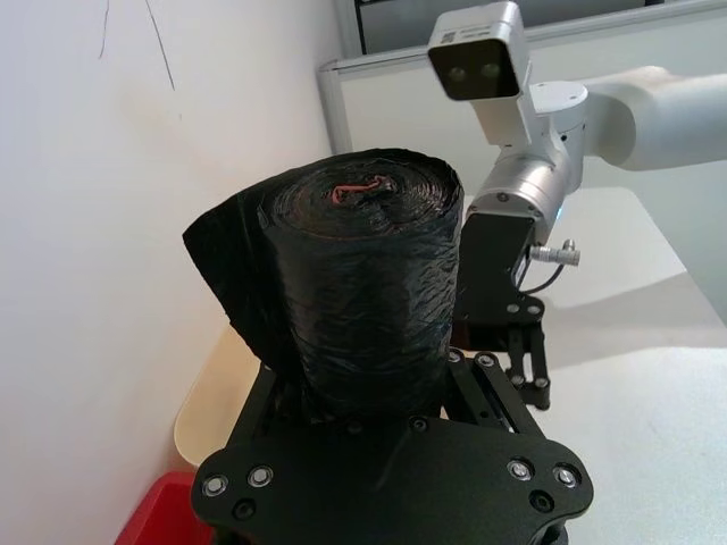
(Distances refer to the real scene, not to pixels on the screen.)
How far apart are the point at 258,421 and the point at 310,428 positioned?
0.021 meters

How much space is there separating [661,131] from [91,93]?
1.371 ft

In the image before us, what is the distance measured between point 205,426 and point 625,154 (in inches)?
16.29

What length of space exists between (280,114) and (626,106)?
1.643ft

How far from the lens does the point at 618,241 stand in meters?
0.680

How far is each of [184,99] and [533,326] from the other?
0.391m

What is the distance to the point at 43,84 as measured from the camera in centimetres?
28.1

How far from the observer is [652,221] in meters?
0.714

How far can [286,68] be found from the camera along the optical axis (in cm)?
73.1

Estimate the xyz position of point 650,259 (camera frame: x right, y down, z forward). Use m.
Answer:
(0.410, -0.021, 0.631)

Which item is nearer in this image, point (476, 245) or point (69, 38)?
point (476, 245)

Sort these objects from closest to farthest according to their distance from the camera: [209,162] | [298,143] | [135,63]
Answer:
[135,63] → [209,162] → [298,143]

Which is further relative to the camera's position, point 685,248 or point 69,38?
point 685,248

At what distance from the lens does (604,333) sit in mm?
522

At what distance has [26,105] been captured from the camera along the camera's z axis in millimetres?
271

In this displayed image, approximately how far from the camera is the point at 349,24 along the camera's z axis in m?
1.125

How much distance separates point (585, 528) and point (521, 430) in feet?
1.016

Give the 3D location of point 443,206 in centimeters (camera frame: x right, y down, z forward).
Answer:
(1.7, -1.4, 9.2)

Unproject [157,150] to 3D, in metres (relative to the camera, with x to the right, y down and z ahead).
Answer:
(-0.181, -0.109, 0.393)

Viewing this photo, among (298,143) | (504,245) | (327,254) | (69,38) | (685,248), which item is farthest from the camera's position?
(685,248)

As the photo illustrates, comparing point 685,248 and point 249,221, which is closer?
point 249,221

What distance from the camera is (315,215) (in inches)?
3.65

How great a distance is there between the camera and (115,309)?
0.339m
